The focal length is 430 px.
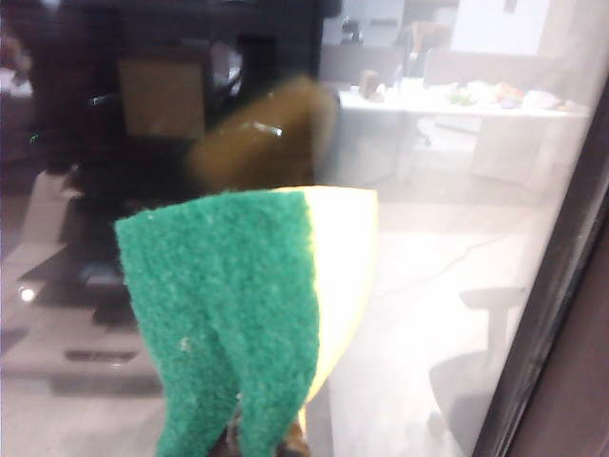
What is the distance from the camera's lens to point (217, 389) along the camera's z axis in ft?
0.31

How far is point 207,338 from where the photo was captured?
0.295 feet

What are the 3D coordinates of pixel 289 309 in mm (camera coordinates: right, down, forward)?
(-4, 15, 81)

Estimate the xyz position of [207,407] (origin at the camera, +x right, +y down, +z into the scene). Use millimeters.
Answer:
(-22, 39, 94)

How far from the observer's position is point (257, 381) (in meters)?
0.08

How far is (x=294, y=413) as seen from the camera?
84mm

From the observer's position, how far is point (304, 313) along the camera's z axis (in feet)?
0.27

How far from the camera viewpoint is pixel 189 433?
0.09 metres

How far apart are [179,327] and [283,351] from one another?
23 millimetres

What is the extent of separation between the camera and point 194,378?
0.304 feet

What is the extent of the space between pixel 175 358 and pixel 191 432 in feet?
0.06

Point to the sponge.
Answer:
(247, 304)

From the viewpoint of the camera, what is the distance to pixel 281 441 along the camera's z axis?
7.8cm
